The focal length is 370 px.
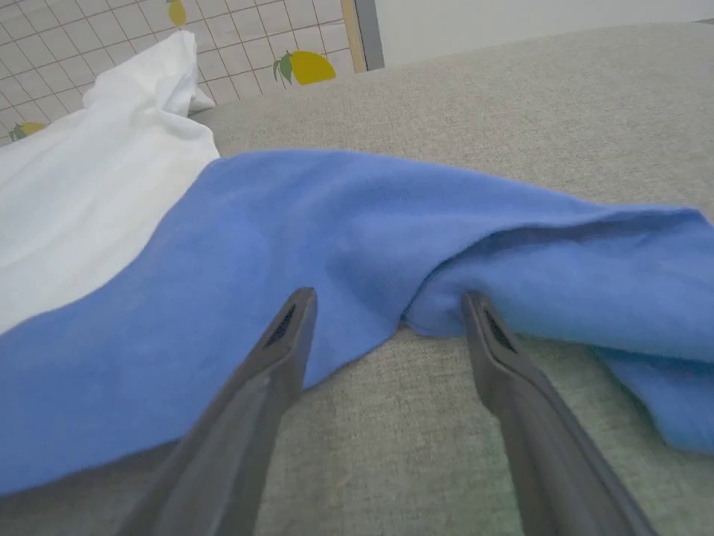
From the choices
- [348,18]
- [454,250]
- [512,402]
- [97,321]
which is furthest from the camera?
[348,18]

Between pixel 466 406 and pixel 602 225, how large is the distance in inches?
2.79

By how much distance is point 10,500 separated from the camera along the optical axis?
10.2 cm

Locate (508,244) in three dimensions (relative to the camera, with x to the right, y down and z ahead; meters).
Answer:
(0.045, -0.007, 0.108)

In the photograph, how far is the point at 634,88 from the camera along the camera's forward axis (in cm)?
19.2

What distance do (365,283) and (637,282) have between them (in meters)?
0.076

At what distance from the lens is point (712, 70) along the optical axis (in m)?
0.199

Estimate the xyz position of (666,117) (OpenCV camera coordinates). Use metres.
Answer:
(0.152, -0.074, 0.168)

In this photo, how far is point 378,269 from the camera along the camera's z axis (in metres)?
0.114

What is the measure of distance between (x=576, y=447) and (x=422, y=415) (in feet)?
0.139

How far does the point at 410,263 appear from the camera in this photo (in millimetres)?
107

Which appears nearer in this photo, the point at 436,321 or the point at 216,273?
the point at 436,321

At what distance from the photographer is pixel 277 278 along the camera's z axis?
0.130m

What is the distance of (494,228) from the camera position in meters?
0.104

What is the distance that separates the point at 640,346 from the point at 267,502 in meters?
0.099

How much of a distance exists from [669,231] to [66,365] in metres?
0.194

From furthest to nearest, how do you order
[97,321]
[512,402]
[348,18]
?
1. [348,18]
2. [97,321]
3. [512,402]

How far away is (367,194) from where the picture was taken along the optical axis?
0.133 metres

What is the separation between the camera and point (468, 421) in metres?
0.092

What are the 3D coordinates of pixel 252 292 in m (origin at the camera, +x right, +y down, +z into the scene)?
(-0.036, 0.009, 0.128)

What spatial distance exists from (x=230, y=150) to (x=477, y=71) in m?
0.169

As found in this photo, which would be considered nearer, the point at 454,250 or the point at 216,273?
the point at 454,250

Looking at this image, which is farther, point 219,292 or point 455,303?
point 219,292
